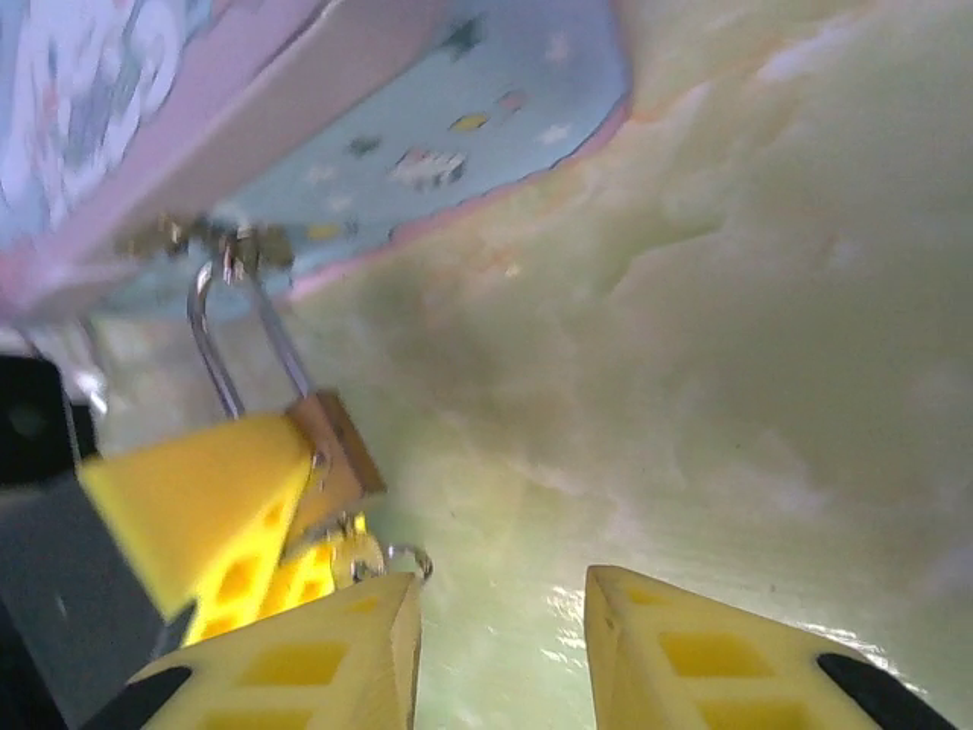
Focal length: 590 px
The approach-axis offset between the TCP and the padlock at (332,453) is 3.2cm.
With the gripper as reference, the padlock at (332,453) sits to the left.
